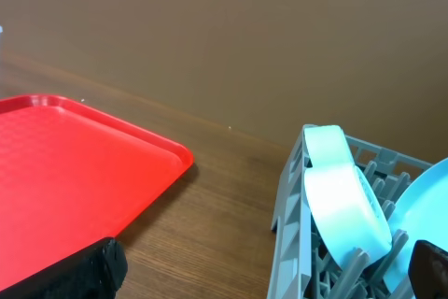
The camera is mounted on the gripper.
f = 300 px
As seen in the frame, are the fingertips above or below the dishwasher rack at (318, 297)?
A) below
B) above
B

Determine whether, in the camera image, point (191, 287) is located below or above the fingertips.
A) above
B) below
B

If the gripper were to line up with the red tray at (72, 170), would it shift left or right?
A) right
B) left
B

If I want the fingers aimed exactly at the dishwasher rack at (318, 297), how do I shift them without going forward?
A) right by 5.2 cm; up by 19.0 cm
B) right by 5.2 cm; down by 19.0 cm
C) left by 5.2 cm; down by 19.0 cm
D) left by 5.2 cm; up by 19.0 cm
B

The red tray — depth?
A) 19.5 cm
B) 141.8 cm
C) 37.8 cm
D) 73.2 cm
C

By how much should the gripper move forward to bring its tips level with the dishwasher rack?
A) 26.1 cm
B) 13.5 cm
B

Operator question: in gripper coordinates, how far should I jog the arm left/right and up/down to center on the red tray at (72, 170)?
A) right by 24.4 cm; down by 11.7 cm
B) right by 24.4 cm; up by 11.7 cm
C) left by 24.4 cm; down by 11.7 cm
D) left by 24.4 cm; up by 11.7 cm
C

